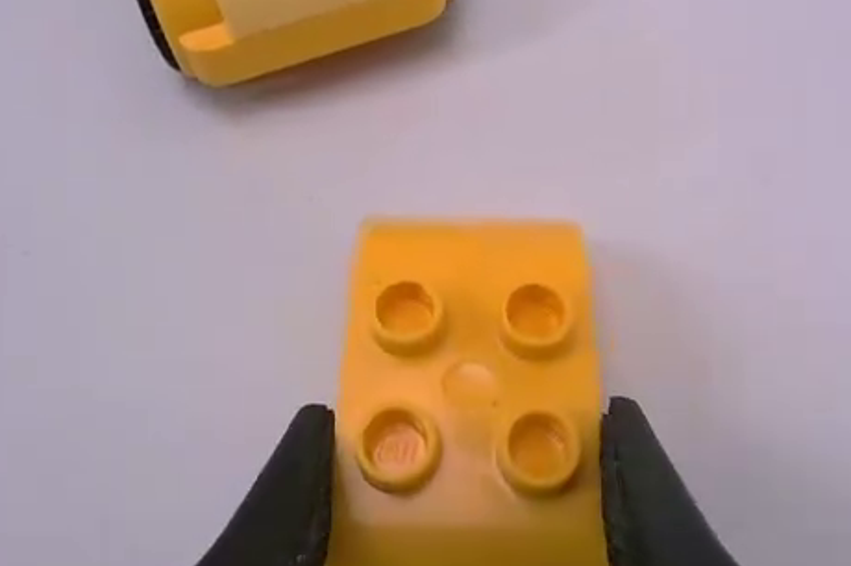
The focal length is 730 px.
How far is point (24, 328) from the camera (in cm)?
12.2
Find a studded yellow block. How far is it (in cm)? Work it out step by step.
Position in the image: (465, 505)
Edge pixels: (337, 421), (598, 421)
Span in the image = 598 - 337 = 261 px
True span ~ 3.1 cm
Depth = focal length * true span / span in the image = 730 * 3.1 / 261 = 8.7 cm
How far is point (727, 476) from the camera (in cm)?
9.9
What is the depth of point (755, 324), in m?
0.112
